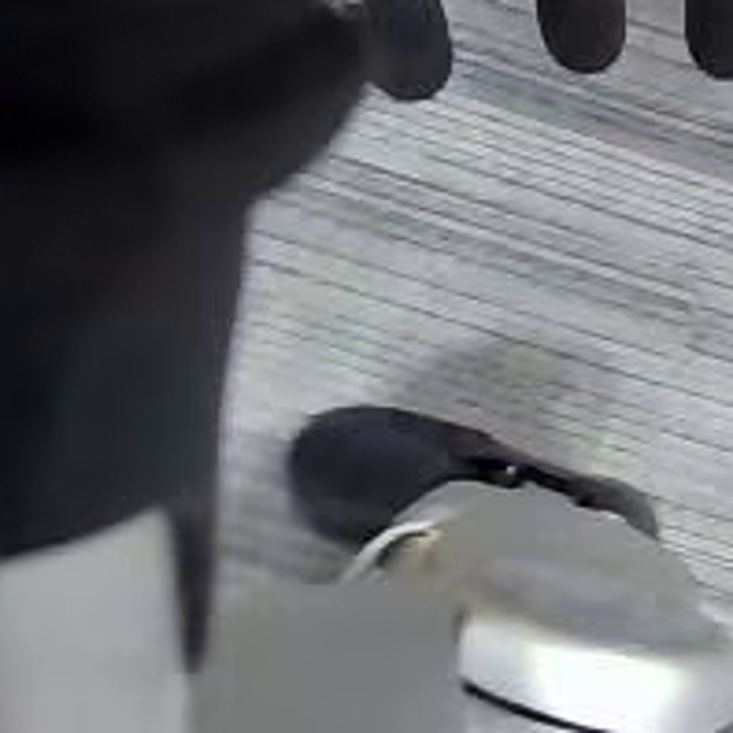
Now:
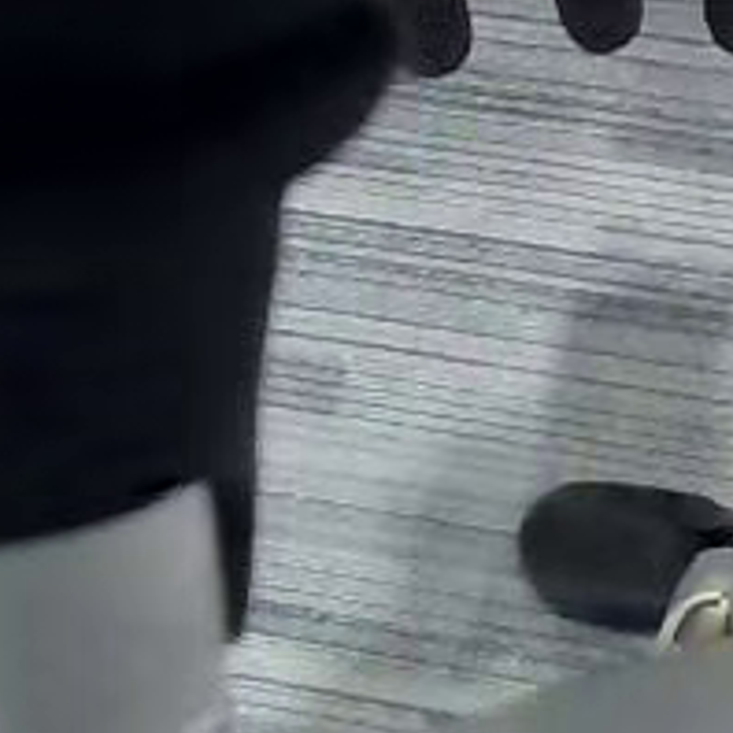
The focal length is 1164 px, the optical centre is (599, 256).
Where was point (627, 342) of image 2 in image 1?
[445, 275]
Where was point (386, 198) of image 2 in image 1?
hidden
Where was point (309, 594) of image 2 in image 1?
hidden
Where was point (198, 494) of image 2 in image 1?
on the gripper
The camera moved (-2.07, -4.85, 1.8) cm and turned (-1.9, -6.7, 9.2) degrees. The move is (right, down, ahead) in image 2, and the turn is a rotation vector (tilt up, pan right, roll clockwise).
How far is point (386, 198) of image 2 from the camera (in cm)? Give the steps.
Match in image 1: hidden, so can't triangulate
Depth: about 59.0 cm
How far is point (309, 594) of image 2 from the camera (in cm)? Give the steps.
Match in image 1: hidden, so can't triangulate
Depth: about 55.5 cm
